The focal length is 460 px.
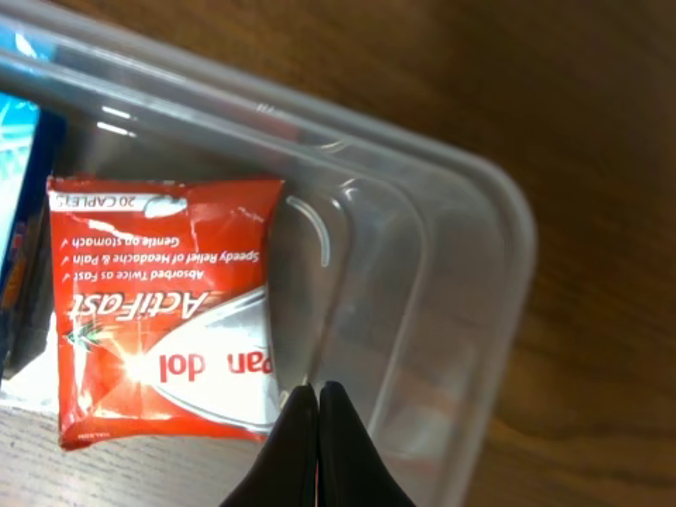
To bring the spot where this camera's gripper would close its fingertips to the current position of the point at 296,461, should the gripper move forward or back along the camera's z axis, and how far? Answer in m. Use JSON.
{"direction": "back", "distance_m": 0.032}

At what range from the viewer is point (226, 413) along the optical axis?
0.449 feet

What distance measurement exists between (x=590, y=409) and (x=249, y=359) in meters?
0.183

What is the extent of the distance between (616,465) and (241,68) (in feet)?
0.856

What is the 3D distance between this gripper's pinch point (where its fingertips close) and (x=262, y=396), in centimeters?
4.9

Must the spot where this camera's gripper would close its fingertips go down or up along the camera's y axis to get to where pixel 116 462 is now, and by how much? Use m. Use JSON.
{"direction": "down", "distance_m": 0.051}

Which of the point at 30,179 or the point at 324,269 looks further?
the point at 324,269

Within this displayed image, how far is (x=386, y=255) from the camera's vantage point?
0.644 ft

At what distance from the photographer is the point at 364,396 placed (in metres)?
0.202

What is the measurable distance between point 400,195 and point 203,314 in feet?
0.322

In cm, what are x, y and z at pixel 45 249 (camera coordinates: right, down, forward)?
(-10.7, -0.1, 16.1)

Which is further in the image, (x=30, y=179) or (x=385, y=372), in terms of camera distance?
(x=385, y=372)

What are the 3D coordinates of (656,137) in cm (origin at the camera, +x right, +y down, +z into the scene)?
(15.0, -5.5, 22.0)

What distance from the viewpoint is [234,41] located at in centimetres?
17.2

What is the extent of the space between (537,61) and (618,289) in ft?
0.376

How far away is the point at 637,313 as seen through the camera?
0.229 metres

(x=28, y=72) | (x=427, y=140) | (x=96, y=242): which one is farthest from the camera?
(x=427, y=140)

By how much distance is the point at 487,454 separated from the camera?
22.0 centimetres

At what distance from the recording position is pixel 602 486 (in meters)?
0.238

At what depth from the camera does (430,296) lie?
0.670ft

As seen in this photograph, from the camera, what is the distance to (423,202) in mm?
197

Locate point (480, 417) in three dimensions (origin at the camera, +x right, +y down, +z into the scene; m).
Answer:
(0.067, 0.077, 0.217)

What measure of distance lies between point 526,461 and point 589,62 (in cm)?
18.8

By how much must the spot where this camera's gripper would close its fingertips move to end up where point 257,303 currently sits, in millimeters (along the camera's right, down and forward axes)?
(-20, -19, 43)

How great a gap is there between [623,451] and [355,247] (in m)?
0.178

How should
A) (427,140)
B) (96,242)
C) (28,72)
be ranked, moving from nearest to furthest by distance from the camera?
(96,242) < (28,72) < (427,140)

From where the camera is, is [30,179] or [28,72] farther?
[28,72]
